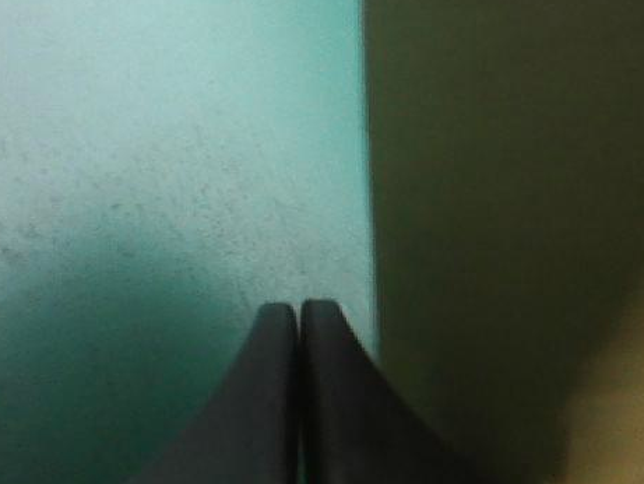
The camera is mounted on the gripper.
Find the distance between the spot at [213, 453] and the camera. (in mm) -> Approximately 75 mm
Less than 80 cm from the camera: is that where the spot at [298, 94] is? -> Yes
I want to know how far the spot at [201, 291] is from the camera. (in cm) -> Approximately 39.5 cm
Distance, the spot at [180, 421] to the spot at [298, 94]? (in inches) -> Approximately 10.4 in
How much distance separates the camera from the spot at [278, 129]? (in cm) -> Approximately 48.9 cm
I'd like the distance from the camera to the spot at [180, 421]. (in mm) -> Approximately 359 mm
